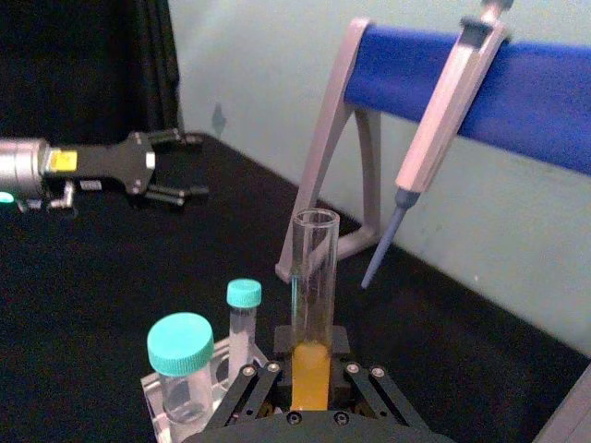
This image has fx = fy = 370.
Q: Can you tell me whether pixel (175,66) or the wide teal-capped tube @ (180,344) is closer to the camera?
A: the wide teal-capped tube @ (180,344)
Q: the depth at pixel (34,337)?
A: 33.3 cm
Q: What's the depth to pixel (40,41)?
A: 76.5 cm
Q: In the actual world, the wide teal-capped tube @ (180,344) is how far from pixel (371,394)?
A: 10.7 cm
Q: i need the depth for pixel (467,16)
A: 35.3 cm
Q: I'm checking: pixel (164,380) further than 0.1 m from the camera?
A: yes
